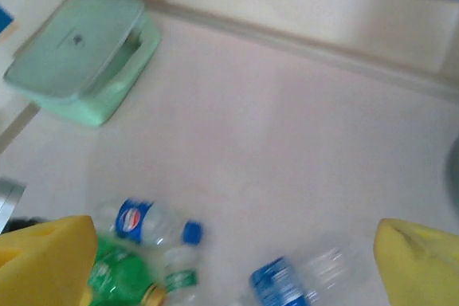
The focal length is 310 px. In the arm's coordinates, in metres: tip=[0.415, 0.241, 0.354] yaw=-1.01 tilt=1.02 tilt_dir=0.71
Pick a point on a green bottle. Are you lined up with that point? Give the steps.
Green bottle: pixel (120, 277)
Spot straight below the gripper: (296, 285)
Offset right in the picture ≈ -0.213 m
Offset up in the picture ≈ 0.009 m
Picture right, in the arm's axes = (cos(yaw), sin(yaw)) = (cos(-1.01), sin(-1.01)) = (0.532, -0.847)
Picture up, in the arm's axes = (-sin(yaw), cos(yaw)) = (0.847, 0.532)
Move = offset right × picture right + offset up × picture up = -0.213 × (0.532, -0.847) + 0.009 × (0.847, 0.532) = (-0.106, 0.185) m
Target = tip + move = (0.415, 0.241) + (-0.106, 0.185) = (0.309, 0.426) m
Distance to move = √((-0.106)² + 0.185²) = 0.213 m
Lined up (within 0.02 m)? 0.213 ≥ 0.02, so no
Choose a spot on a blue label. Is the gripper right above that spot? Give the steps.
Blue label: pixel (133, 211)
Spot straight below the gripper: (296, 285)
Offset right in the picture ≈ -0.210 m
Offset up in the picture ≈ 0.089 m
Picture right, in the arm's axes = (cos(yaw), sin(yaw)) = (cos(-1.01), sin(-1.01)) = (0.532, -0.847)
Picture up, in the arm's axes = (-sin(yaw), cos(yaw)) = (0.847, 0.532)
Move = offset right × picture right + offset up × picture up = -0.210 × (0.532, -0.847) + 0.089 × (0.847, 0.532) = (-0.036, 0.225) m
Target = tip + move = (0.415, 0.241) + (-0.036, 0.225) = (0.379, 0.466) m
Distance to move = √((-0.036)² + 0.225²) = 0.228 m
Lined up (within 0.02 m)? 0.228 ≥ 0.02, so no
